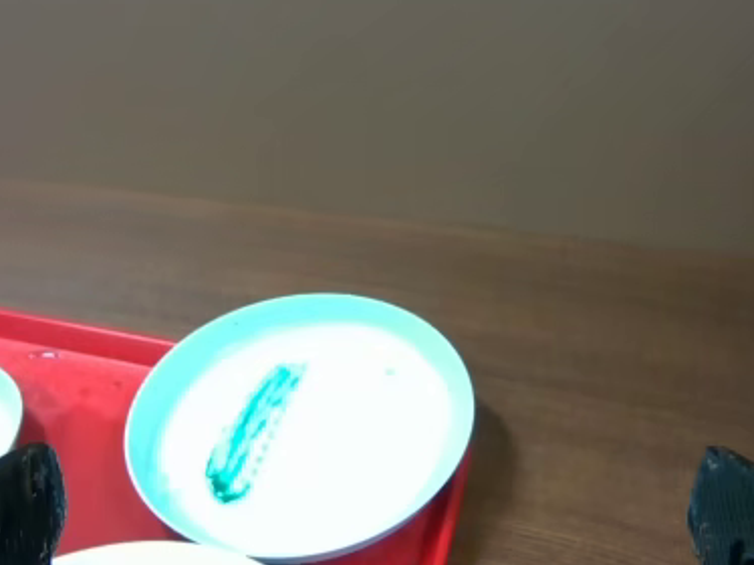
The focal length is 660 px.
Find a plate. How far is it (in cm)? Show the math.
Location: (299, 418)
Endpoints: (128, 428), (470, 428)
Size in the image = 470 - 128 = 342 px
Actual size ≈ 17.9 cm
Depth = focal length · actual size / size in the image = 660 · 17.9 / 342 = 34.5 cm
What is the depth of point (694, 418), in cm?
38.4
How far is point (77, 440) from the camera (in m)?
0.36
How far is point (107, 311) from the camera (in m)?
0.49
